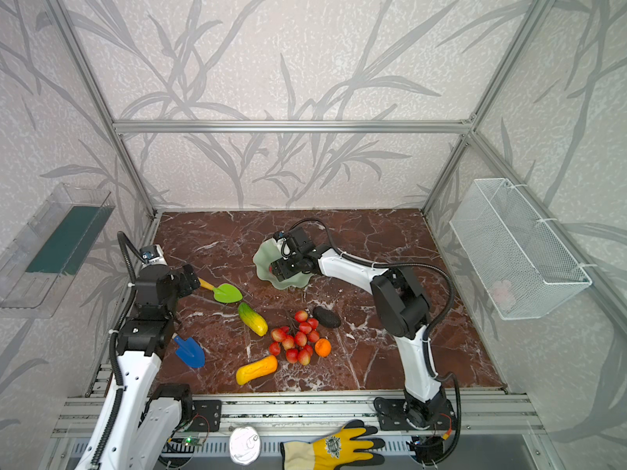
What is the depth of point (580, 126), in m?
0.650
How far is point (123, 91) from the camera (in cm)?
88.8
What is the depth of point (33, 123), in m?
0.677
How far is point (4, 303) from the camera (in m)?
0.609
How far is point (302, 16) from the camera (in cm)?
75.2
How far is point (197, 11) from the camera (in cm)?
74.3
